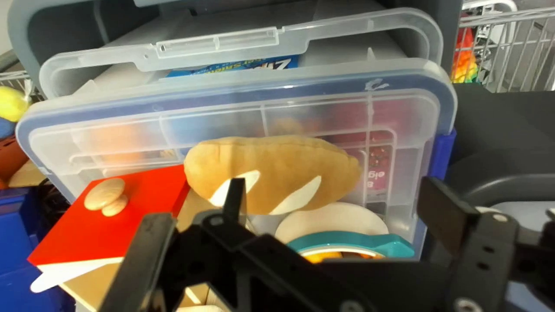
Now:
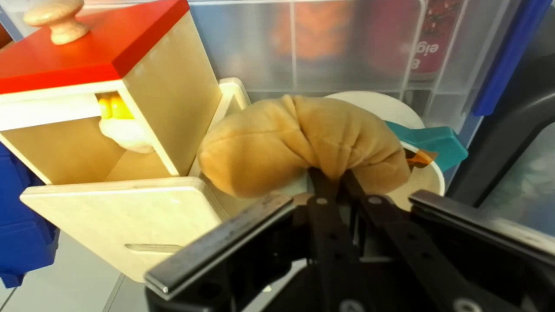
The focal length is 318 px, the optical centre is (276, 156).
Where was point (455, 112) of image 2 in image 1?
[407, 215]
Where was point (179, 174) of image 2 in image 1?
[200, 302]
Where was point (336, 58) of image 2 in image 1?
hidden
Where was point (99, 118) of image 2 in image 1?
hidden
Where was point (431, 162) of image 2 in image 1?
hidden
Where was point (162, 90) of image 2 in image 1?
hidden
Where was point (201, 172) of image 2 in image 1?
[218, 296]
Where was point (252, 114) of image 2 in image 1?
hidden
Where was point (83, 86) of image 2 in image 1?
hidden
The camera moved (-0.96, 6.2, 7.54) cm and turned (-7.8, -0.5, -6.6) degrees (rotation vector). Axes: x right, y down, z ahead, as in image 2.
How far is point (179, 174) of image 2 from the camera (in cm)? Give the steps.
In image 1: (200, 302)
Lens distortion: small
Without the rotation = (200, 302) rotated by (7.8, 0.5, 6.6) degrees = (194, 243)
Disparity in y = 243 - 174 = 69 px
Pixels from centre = 243 - 156 = 87 px
Depth = (focal length × move down - pixels from centre × move ahead) / disparity = (318 × 6.2 - 87 × 7.54) / 69 = (1971.6 - 655.98) / 69 = 1315.62 / 69 = 19.1 cm
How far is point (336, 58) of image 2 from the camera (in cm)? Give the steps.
In image 1: hidden, so can't triangulate
Depth ≈ 23.3 cm
